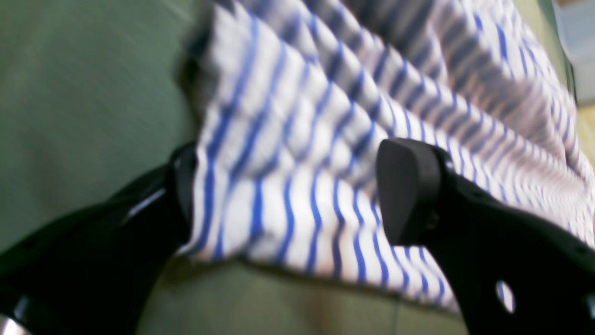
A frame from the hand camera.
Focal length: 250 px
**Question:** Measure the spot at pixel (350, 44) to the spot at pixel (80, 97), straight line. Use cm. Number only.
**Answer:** 15.5

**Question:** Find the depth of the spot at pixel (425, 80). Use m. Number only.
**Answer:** 0.202

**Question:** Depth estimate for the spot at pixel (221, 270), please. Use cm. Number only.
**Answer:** 11.5

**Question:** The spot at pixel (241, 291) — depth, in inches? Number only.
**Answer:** 4.9

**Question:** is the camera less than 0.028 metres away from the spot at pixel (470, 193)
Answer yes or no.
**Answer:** No.

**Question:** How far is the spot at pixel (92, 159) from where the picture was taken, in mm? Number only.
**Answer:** 101

